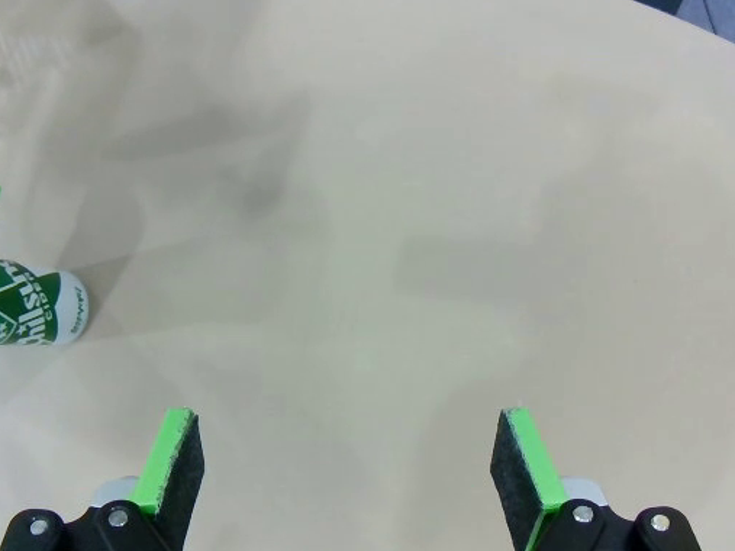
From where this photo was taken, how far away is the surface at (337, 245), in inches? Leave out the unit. 12.7
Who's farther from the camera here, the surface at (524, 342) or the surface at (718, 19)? surface at (718, 19)
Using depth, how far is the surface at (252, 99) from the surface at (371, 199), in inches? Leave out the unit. 4.3
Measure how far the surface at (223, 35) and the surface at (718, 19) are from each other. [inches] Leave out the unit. 59.8
